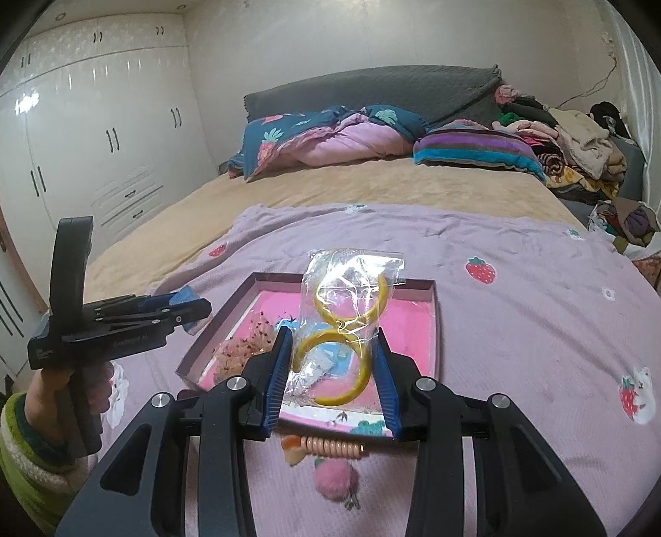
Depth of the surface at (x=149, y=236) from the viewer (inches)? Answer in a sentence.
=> The surface at (x=149, y=236) is at a depth of 35.7 inches.
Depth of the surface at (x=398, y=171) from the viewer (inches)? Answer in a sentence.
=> The surface at (x=398, y=171) is at a depth of 38.2 inches.
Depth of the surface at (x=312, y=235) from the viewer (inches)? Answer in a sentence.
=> The surface at (x=312, y=235) is at a depth of 22.6 inches.
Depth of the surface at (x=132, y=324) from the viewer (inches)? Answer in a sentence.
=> The surface at (x=132, y=324) is at a depth of 5.6 inches.
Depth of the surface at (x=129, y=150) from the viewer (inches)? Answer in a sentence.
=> The surface at (x=129, y=150) is at a depth of 62.4 inches.
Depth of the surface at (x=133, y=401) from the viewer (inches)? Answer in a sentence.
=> The surface at (x=133, y=401) is at a depth of 10.4 inches.
